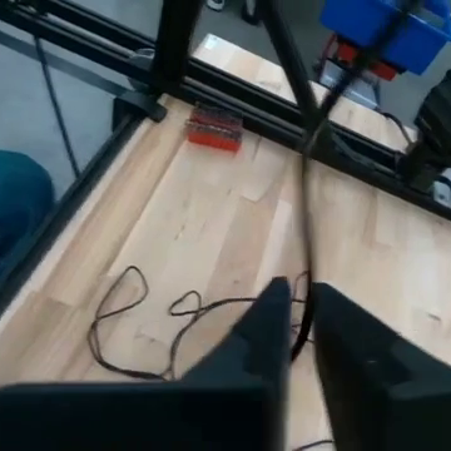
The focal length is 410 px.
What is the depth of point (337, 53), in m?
1.919
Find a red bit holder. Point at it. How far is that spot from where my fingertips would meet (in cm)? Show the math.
Where the fingertips would meet: pixel (303, 296), depth ≈ 10.9 cm
Red bit holder: pixel (213, 124), depth ≈ 49.8 cm
Ahead = object depth − fingertip depth = 49.8 − 10.9 = 38.9 cm
Right of the fingertips ≈ -7.2 cm
Down from the fingertips ≈ -14.5 cm
Total distance = √(ahead² + right² + down²) = √(38.9² + (-7.2)² + (-14.5)²) = 42.1 cm
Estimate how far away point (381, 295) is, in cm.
45.3
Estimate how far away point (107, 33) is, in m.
0.530
